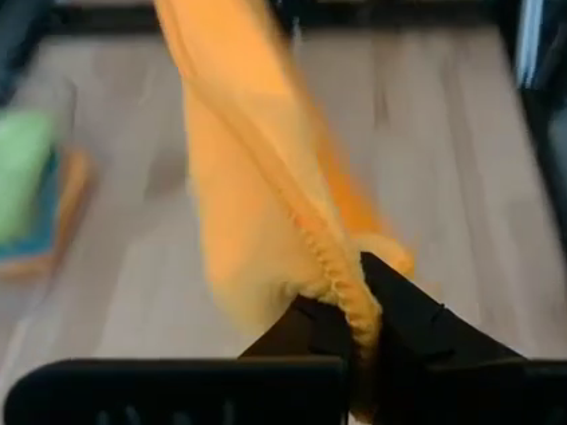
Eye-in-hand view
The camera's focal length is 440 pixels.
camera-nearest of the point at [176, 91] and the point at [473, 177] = point at [473, 177]
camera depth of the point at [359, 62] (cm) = 62.2
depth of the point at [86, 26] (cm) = 71.8
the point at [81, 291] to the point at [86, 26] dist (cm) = 47.0
